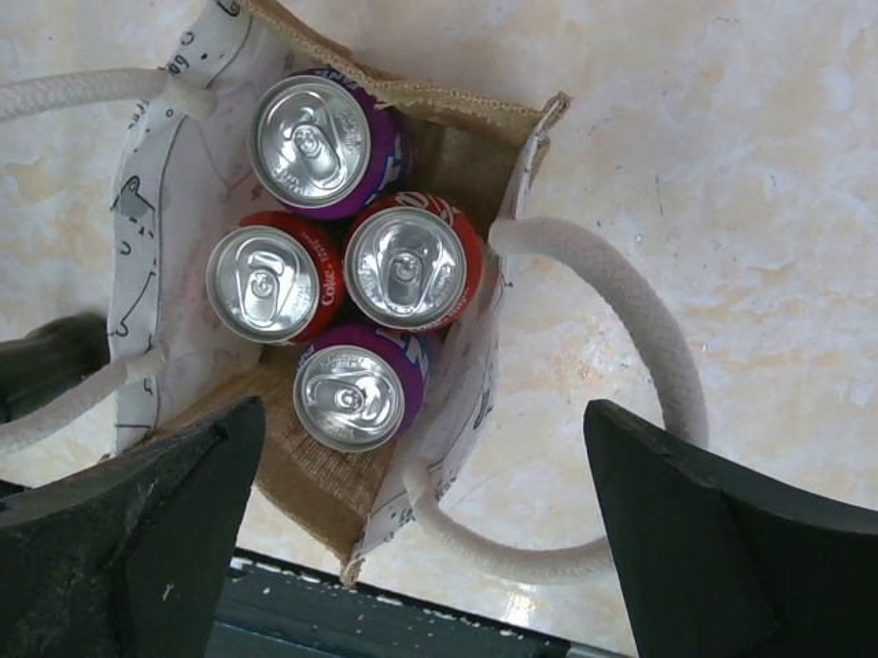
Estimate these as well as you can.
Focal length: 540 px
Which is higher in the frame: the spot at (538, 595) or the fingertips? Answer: the fingertips
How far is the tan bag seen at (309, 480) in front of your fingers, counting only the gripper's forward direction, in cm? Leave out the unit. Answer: 2.9
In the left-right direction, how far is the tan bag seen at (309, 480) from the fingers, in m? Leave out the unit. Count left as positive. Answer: 0.057
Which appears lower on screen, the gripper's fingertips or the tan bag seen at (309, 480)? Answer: the tan bag seen at (309, 480)
